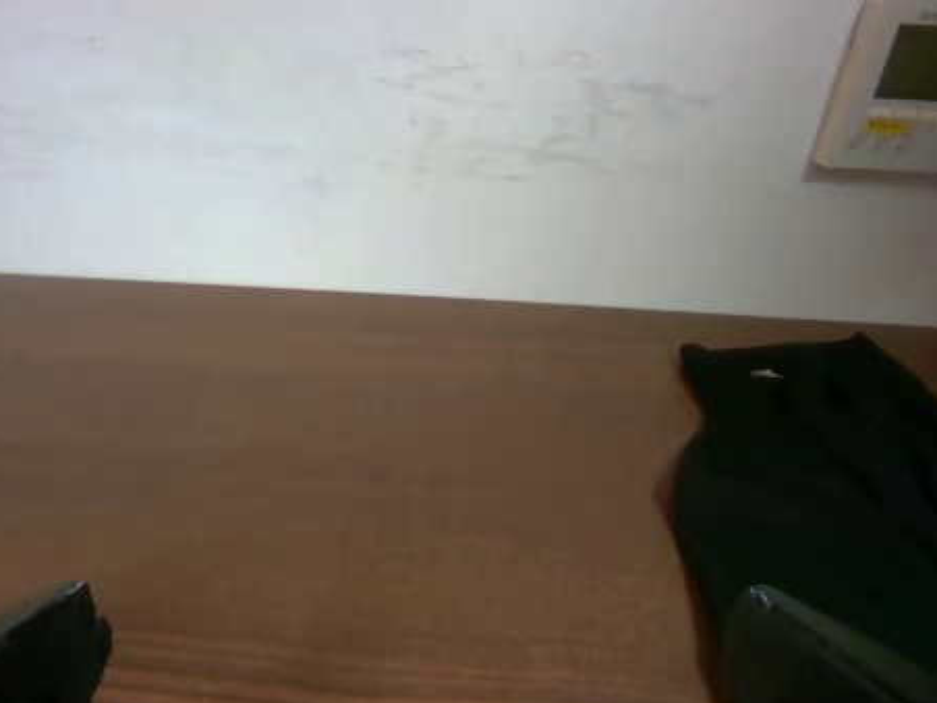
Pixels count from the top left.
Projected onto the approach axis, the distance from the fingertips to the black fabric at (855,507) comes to 246 mm.
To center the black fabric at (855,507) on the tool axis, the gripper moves 252 mm right and 159 mm down.
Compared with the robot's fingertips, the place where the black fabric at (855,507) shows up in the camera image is higher.
